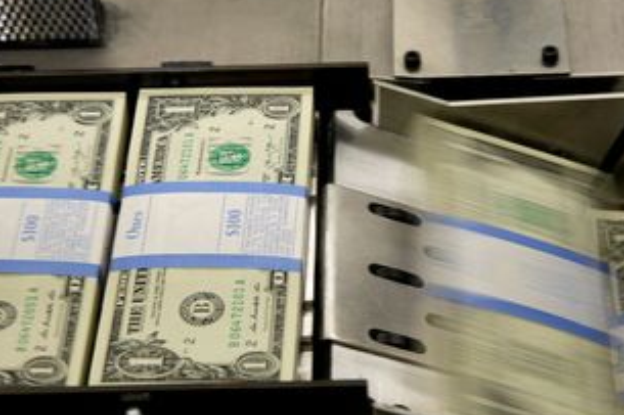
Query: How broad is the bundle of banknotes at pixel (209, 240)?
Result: 7.0 cm.
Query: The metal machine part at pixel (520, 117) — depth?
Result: 76.8 cm.
